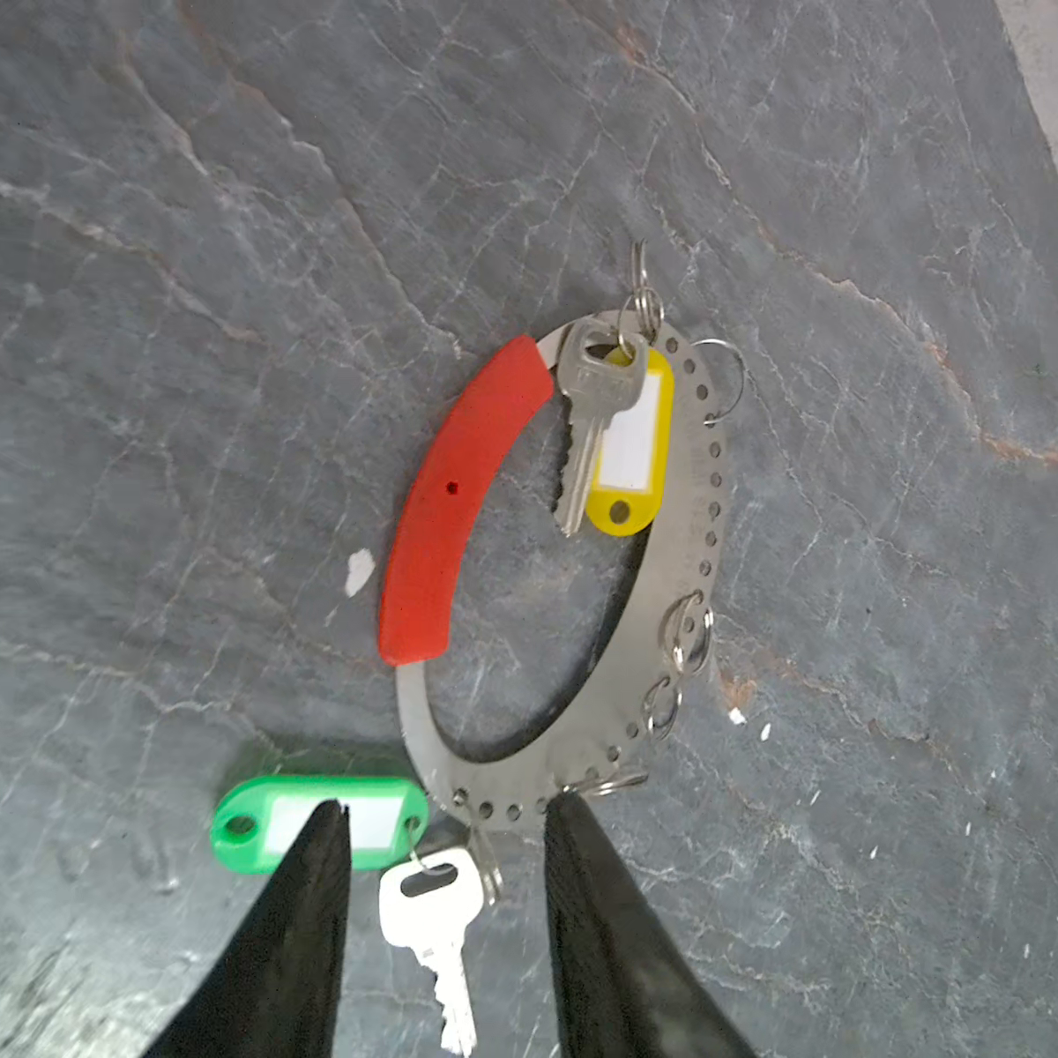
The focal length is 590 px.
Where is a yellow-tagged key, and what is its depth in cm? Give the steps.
Position in the image: (623, 501)
Edge pixels: (603, 435), (666, 450)
Apparent size = sqrt((666 - 603)^2 + (450 - 435)^2) = 65 px
Physical size ≈ 1.9 cm
Distance from the camera = focal length * physical size / apparent size = 590 * 1.9 / 65 = 17.2 cm
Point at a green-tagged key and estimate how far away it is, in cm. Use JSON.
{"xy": [265, 809], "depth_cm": 12.7}
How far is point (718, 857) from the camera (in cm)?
18.4
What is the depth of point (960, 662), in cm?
23.2
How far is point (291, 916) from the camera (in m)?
0.068
